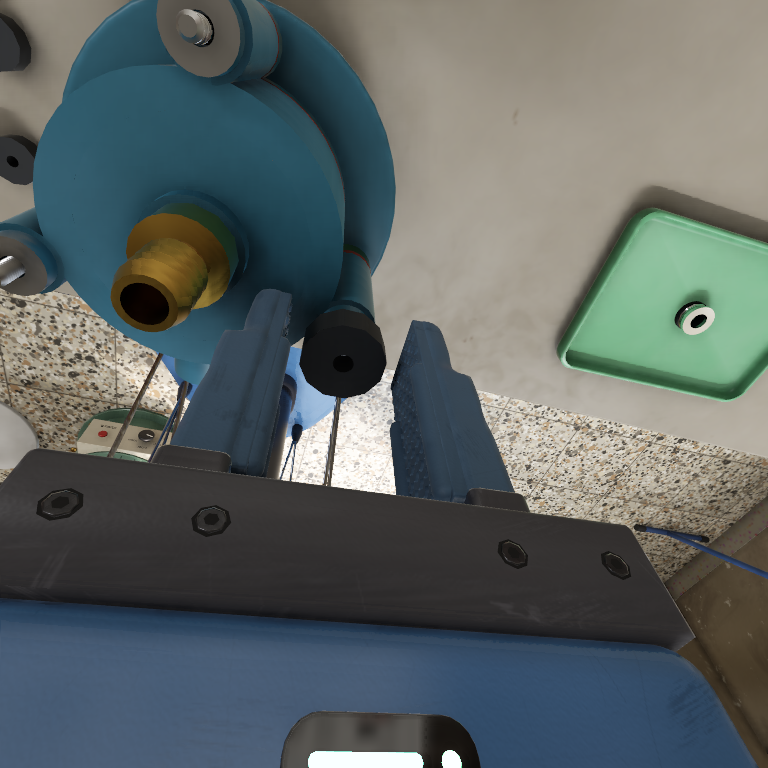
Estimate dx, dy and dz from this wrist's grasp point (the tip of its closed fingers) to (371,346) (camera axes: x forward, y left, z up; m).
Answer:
(-0.012, -0.009, -0.002)

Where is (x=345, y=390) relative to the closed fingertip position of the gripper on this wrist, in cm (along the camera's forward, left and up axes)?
(-0.3, 0.0, -1.6)

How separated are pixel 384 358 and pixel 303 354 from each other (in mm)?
26

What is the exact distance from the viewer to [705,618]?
78.29 inches

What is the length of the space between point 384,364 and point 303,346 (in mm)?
26

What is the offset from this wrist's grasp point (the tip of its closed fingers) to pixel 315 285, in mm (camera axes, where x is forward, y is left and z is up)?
(-1, 10, 19)

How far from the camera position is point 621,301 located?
37.6cm

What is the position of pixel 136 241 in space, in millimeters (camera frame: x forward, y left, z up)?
(121, 67, 39)

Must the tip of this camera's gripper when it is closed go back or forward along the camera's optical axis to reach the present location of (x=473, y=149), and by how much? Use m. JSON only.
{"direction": "forward", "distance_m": 0.153}

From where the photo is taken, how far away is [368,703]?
4.5 centimetres

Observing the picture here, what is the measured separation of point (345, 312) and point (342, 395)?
1.10 inches

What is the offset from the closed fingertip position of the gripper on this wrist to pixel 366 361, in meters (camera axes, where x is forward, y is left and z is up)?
(-0.009, -0.008, -0.007)

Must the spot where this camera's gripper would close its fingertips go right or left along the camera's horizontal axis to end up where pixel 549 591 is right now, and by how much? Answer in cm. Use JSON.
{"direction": "right", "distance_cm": 3.7}

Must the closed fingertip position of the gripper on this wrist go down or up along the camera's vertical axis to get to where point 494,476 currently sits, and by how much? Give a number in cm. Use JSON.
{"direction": "down", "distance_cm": 3.4}

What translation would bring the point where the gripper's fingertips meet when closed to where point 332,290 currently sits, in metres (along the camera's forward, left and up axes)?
(0.001, 0.004, 0.018)

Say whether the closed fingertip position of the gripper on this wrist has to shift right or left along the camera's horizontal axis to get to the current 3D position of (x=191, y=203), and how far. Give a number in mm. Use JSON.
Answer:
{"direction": "left", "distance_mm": 42}

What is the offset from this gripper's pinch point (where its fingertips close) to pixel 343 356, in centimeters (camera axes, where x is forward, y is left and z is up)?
(0.1, 0.1, -0.5)

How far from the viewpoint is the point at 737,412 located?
18.30 inches

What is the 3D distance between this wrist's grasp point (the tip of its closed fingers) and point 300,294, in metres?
0.023

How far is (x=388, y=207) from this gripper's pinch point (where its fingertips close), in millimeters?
78
